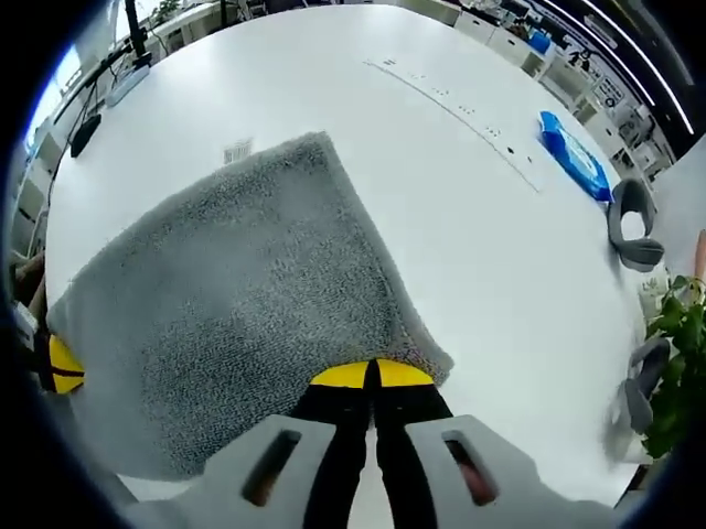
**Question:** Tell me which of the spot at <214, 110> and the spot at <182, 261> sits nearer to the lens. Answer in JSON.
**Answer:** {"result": "spot at <182, 261>"}

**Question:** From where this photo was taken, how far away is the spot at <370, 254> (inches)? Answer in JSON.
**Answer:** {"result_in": 5.2}

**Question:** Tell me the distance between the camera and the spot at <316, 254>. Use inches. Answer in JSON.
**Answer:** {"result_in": 5.0}

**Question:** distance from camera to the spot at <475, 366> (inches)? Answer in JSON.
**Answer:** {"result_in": 5.1}

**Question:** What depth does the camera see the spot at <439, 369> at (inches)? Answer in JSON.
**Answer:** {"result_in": 4.8}

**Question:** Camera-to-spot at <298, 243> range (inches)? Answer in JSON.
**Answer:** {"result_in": 5.0}

